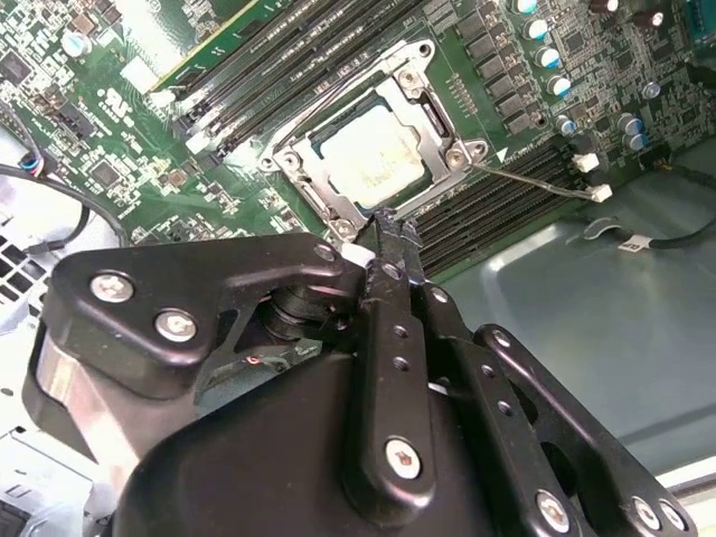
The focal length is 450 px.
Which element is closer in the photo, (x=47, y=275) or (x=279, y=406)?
(x=279, y=406)

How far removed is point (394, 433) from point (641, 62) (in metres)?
0.22

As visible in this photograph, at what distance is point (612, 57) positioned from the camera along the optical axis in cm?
20.4

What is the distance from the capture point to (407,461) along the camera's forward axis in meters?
0.06

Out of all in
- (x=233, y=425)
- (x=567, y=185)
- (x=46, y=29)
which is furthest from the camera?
(x=567, y=185)

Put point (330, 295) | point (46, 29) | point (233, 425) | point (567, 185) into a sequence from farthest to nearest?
point (567, 185), point (46, 29), point (330, 295), point (233, 425)

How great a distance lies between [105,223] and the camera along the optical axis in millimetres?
262

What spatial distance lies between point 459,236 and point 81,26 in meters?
0.21

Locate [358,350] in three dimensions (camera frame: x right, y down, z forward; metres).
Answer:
(0.001, 0.017, 0.087)

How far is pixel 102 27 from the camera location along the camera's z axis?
0.639 ft

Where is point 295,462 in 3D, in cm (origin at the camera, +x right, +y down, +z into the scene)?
(-0.8, 2.7, 6.2)

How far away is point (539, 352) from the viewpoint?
20.1 cm

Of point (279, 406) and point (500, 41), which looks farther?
point (500, 41)

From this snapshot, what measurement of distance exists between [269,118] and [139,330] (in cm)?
17.0

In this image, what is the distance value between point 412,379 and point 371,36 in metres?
0.17

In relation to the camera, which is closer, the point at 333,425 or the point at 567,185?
the point at 333,425

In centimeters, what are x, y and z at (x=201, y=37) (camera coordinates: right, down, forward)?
(-6.9, -10.3, 19.7)

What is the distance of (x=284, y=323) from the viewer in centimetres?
10.7

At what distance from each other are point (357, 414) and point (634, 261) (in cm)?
19.0

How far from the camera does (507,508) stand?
0.212ft

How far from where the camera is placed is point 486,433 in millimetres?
76

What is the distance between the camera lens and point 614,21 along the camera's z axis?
7.69 inches

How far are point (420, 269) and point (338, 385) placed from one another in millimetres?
67
